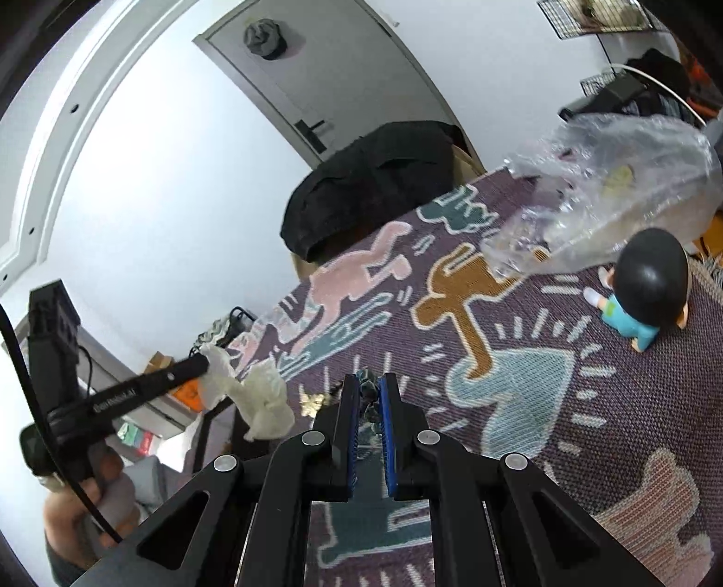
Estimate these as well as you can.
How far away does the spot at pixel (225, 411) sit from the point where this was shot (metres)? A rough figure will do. 0.37 metres or so.
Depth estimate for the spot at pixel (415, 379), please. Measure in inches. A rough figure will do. Depth: 10 inches.
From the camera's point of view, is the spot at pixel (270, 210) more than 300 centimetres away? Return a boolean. False
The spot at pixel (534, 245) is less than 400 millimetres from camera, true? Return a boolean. True
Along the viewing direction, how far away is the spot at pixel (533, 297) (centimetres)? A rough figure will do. Close to 24 centimetres.
